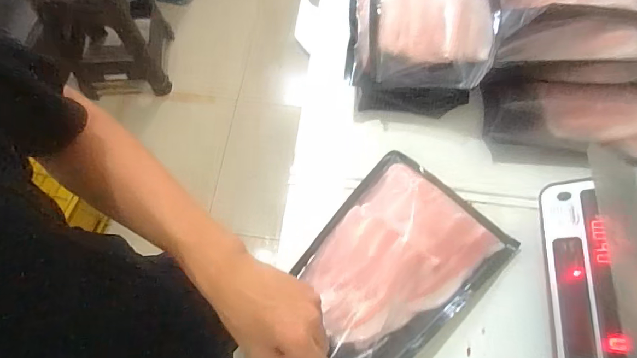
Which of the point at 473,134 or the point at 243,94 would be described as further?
the point at 243,94

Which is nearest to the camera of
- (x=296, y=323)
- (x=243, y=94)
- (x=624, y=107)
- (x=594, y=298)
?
(x=296, y=323)

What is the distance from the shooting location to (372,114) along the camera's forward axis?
60.5 cm

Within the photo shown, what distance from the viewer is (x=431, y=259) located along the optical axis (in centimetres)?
49.3

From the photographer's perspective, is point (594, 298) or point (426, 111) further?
point (426, 111)

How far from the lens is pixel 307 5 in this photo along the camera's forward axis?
2.260ft

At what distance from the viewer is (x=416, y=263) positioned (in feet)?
1.606

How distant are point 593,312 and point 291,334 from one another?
0.319m

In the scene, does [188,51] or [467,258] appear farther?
[188,51]

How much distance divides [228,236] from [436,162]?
1.021 ft

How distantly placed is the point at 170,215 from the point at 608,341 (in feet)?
1.480

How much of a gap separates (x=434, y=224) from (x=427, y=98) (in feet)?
0.598

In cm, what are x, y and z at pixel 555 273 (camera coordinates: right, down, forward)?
(27.0, 10.8, 47.7)

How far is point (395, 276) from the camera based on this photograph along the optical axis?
1.588 feet

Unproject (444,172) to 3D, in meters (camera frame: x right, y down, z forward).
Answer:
(0.170, -0.008, 0.570)

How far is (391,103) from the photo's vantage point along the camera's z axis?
59.6 cm

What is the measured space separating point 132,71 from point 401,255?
1.678 metres

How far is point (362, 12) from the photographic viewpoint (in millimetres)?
627

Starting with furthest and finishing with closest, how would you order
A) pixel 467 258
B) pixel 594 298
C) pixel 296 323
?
pixel 467 258 → pixel 594 298 → pixel 296 323

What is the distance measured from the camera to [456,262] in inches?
19.79

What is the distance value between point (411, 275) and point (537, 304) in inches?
5.74

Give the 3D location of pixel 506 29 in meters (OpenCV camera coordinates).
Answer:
(0.248, -0.197, 0.561)

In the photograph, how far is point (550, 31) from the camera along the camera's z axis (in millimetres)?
536
